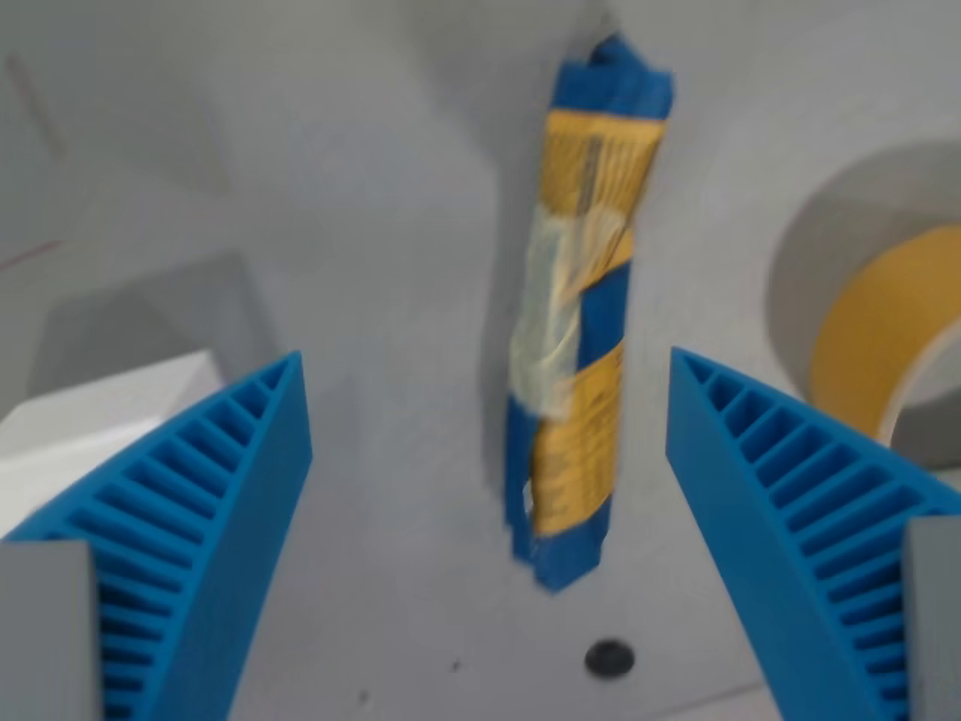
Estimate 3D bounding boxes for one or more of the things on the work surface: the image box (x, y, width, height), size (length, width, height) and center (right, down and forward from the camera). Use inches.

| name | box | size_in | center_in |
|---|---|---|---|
| blue and yellow packet | [505, 36, 168, 556] | [6.1, 1.3, 1.5] | [1.1, -0.4, 10.3] |

